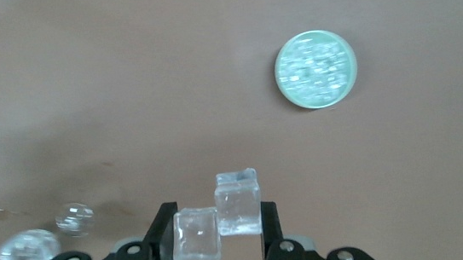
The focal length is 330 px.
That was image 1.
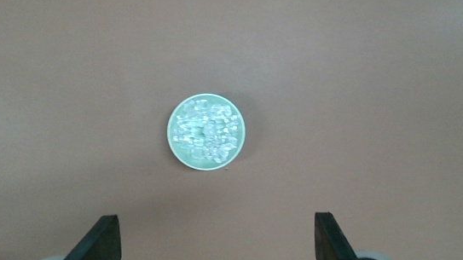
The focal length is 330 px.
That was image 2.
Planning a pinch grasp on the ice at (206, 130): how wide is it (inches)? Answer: 4.4 in
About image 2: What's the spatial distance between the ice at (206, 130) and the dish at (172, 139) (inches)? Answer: 2.5 in
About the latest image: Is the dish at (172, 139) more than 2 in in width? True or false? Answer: True
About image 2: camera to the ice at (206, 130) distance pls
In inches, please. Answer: 23.8 in
